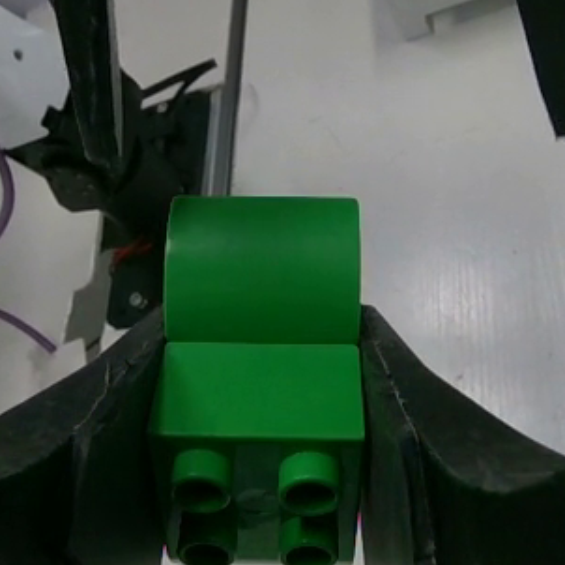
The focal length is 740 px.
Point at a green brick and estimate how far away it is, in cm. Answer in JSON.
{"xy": [255, 423], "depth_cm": 10.8}
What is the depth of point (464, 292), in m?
0.433
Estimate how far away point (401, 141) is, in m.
0.504
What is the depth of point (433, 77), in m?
0.513
